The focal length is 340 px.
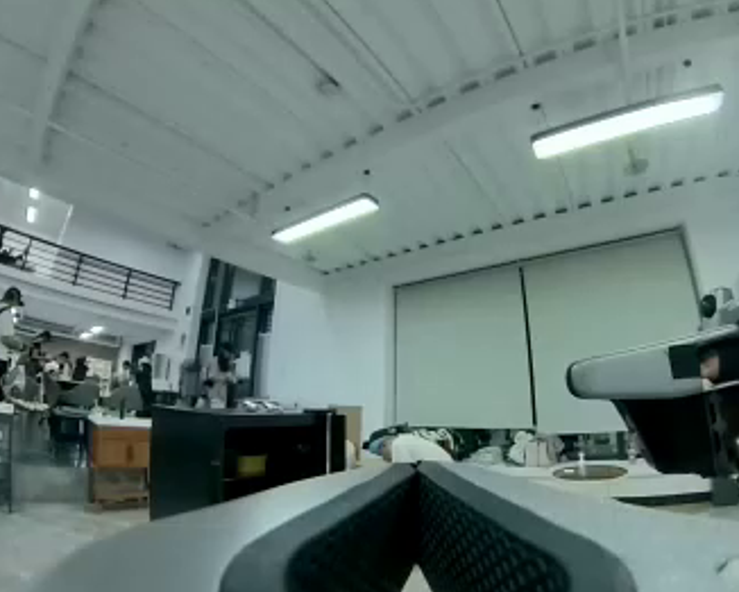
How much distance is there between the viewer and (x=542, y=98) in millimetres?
1880

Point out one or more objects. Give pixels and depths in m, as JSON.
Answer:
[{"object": "black fridge", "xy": [239, 452], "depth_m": 0.950}]

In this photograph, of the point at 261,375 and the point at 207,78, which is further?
the point at 261,375

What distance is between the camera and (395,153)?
228.3 cm

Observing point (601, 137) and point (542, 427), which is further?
point (542, 427)

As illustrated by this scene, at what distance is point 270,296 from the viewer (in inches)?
223.67

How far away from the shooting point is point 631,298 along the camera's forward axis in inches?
113.08

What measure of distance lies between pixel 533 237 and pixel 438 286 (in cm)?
133.7

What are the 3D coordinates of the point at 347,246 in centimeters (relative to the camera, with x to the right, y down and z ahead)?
(-27.5, -62.2, 428.3)

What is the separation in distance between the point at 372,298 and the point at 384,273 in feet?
1.22

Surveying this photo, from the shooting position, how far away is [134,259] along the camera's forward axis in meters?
5.19

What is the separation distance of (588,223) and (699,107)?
6.324 ft

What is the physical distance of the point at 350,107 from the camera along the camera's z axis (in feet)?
7.02

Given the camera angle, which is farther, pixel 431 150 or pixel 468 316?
pixel 468 316

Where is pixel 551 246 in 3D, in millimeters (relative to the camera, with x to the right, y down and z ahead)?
(1940, -537, 3321)

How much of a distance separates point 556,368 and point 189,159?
13.147 ft

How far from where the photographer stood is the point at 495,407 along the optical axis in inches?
138.60

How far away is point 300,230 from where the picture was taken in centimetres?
308.8
